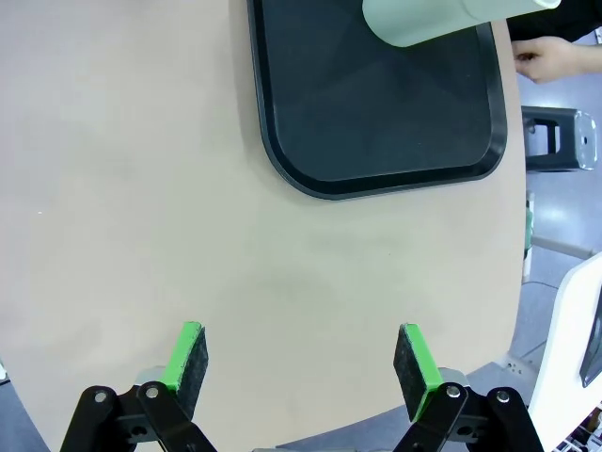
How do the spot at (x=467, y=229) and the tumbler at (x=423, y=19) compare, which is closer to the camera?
Closer: the tumbler at (x=423, y=19)
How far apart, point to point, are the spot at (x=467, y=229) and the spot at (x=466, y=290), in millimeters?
~73 millimeters
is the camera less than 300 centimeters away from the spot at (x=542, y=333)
Yes
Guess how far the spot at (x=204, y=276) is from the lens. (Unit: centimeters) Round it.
Somewhere near 27 centimeters.
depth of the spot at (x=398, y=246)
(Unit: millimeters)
I'd say 318 millimeters.
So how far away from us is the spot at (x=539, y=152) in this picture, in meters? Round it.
1.52 meters or so.
